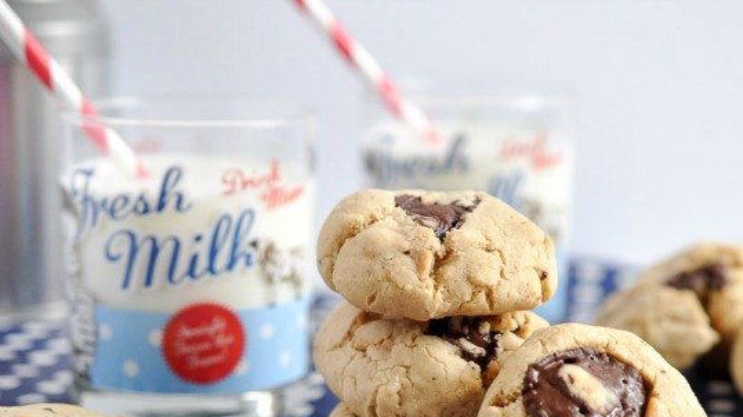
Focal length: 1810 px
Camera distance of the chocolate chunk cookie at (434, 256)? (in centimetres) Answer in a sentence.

The depth of the chocolate chunk cookie at (434, 256) is 43 centimeters.

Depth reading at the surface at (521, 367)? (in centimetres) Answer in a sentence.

The surface at (521, 367) lies at roughly 43 centimeters from the camera.

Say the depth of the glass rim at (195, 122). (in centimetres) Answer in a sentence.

The distance between the lens and the glass rim at (195, 122) is 49 centimeters.

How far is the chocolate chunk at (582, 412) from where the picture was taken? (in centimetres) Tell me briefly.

The depth at the chocolate chunk at (582, 412) is 42 centimeters.

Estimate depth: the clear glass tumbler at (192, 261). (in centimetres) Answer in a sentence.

The clear glass tumbler at (192, 261) lies at roughly 49 centimeters from the camera.

